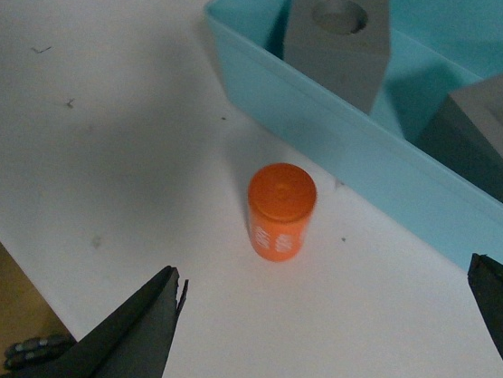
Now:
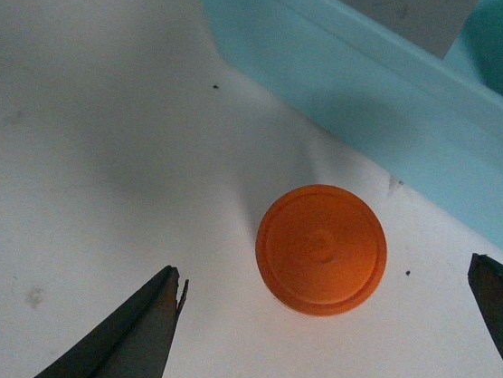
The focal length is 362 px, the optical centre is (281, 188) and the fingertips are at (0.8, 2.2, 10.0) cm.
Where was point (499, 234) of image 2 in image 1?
[401, 215]
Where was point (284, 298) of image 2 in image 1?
[260, 215]
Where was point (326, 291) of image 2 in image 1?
[283, 213]
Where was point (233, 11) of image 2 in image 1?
[239, 72]
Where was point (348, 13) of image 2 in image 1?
[307, 80]
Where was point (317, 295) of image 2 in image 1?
[278, 214]
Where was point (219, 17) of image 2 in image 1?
[230, 75]
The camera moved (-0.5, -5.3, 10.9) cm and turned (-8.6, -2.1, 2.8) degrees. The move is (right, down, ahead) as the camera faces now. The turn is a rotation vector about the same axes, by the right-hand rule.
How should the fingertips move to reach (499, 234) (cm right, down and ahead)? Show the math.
Match in image 1: (401, 215)
Lens distortion: small
Without the rotation = (401, 215) rotated by (8.6, 2.1, -2.8) degrees = (416, 154)
Shift in x = 416 − 499 = -83 px
Pixels from centre = 416 − 281 = 135 px
Depth = (focal length × move right − pixels from centre × move ahead) ÷ shift = (362 × (-0.5) − 135 × 10.9) ÷ (-83) = (-181 − 1471.5) ÷ (-83) = -1652.5 ÷ (-83) = 19.9 cm
Right of the camera ≈ 12.2 cm
Down from the camera ≈ 2.6 cm
Offset = (right, down, depth) − fingertips = (12.2, 2.6, 19.9) − (0.8, 2.2, 10.0) = (11.4, 0.4, 9.9) cm
Between the fingers? no
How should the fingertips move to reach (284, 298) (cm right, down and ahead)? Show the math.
Match in image 1: (260, 215)
Lens distortion: small
Without the rotation = (260, 215) rotated by (8.6, 2.1, -2.8) degrees = (273, 161)
Shift in y = 161 − 298 = -137 px
Pixels from centre = 161 − 188 = -27 px
Depth = (focal length × move down − pixels from centre × move ahead) ÷ shift = (362 × (-5.3) − (-27) × 10.9) ÷ (-137) = (-1918.6 − (-294.3)) ÷ (-137) = -1624.3 ÷ (-137) = 11.9 cm
Right of the camera = (x − centre x) × depth ÷ focal length = (284 − 281) × 11.9 ÷ 362 = 0.1 cm
Down from the camera = (y − centre y) × depth ÷ focal length = (298 − 188) × 11.9 ÷ 362 = 3.6 cm
Offset = (right, down, depth) − fingertips = (0.1, 3.6, 11.9) − (0.8, 2.2, 10.0) = (-0.7, 1.4, 1.9) cm
Between the fingers? no
